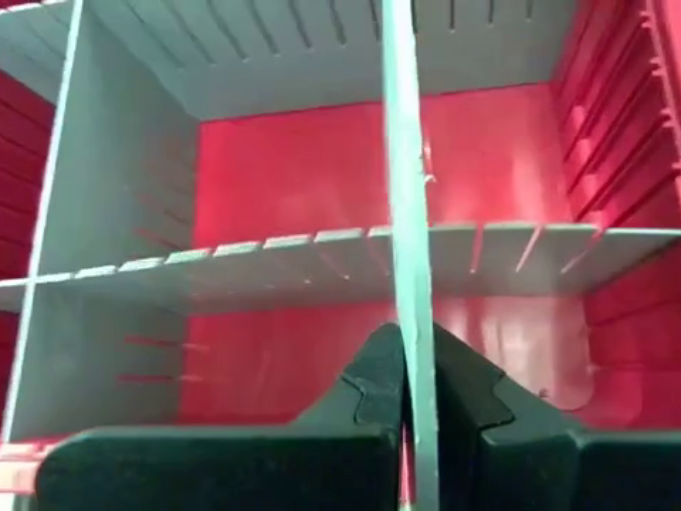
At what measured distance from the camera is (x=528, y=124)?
271mm

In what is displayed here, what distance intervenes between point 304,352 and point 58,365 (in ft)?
0.38

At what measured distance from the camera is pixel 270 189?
29.3 cm

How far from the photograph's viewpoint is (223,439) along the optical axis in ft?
0.11

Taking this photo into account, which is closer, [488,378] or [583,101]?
[488,378]

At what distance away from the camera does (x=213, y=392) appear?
264mm

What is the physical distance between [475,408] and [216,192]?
26.6 centimetres

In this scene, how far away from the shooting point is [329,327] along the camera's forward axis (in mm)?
258

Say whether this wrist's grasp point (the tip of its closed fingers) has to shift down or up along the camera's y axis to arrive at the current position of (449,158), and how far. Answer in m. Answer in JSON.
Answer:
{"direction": "up", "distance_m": 0.079}

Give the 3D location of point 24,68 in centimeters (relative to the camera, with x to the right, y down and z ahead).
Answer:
(-17.6, -10.4, 26.5)

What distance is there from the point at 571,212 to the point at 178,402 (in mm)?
246

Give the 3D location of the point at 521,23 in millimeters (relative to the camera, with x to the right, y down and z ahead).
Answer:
(96, -124, 239)

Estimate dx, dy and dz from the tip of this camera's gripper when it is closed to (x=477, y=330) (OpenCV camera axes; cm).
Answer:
(5.7, 2.0, 13.4)

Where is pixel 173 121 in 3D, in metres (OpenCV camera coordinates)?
(-0.100, -0.080, 0.282)

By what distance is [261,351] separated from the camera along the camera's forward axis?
262 mm

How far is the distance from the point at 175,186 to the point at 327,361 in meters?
0.14

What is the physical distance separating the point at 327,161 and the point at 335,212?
0.03 meters

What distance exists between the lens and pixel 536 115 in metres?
0.27

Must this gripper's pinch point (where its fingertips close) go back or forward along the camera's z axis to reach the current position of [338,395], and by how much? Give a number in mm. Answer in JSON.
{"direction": "back", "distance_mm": 42}

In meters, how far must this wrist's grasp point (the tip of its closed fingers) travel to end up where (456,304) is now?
0.15

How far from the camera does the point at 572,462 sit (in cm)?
3.6

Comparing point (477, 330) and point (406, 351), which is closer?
point (406, 351)

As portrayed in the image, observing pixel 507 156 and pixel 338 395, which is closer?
pixel 338 395

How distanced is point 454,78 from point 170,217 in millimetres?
191

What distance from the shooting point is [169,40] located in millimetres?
241
